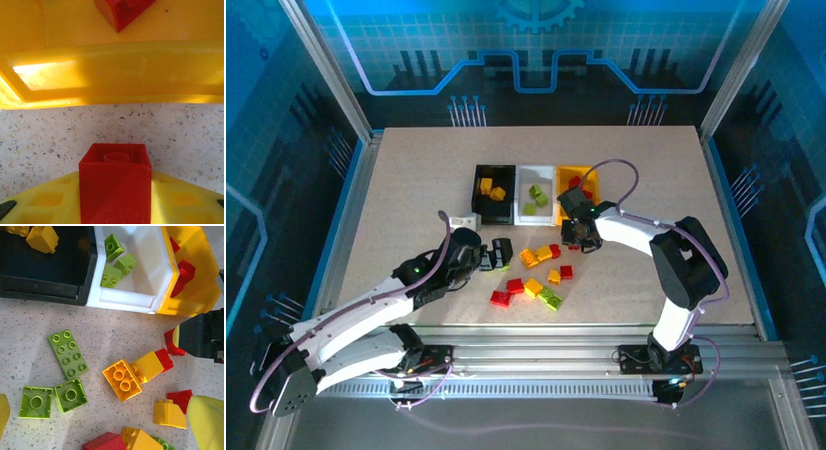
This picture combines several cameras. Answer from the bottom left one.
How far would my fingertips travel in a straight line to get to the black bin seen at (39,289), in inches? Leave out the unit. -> 6.8
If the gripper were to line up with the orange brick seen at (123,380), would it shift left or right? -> right
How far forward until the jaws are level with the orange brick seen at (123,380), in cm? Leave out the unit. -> 12.3
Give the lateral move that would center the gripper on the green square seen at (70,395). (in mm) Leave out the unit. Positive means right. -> -32
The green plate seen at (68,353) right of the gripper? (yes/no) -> No
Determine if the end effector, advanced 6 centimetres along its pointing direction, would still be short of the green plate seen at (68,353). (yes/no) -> Yes
